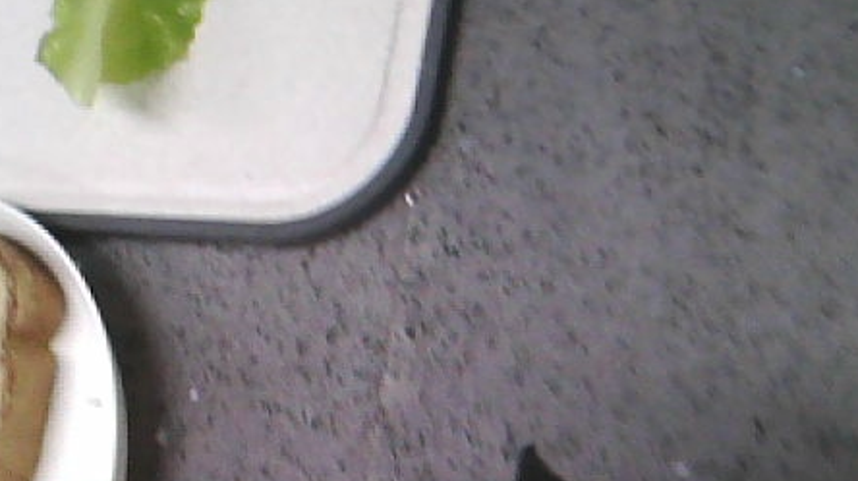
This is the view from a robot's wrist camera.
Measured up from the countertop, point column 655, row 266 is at 0 millimetres.
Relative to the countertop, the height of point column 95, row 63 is 25 millimetres.
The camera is 232 millimetres above the countertop.
